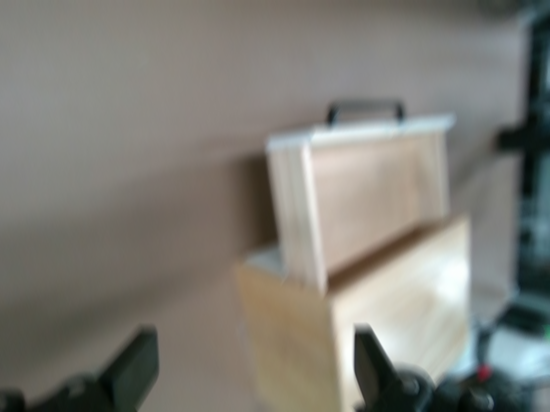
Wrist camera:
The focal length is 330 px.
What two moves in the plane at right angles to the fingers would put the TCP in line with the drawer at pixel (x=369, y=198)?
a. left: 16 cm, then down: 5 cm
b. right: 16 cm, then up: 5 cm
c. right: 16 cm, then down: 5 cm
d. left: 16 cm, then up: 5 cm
b
